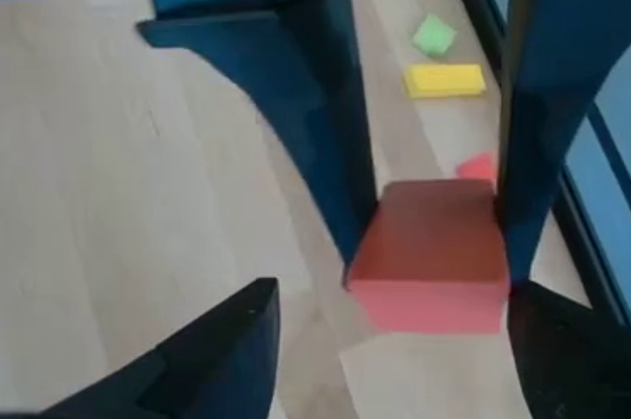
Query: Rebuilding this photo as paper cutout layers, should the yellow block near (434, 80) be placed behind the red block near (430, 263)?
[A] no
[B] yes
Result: [B]
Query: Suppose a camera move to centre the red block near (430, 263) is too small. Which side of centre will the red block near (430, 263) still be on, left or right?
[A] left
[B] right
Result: [B]
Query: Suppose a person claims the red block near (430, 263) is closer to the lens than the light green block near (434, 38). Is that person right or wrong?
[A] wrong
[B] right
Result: [B]
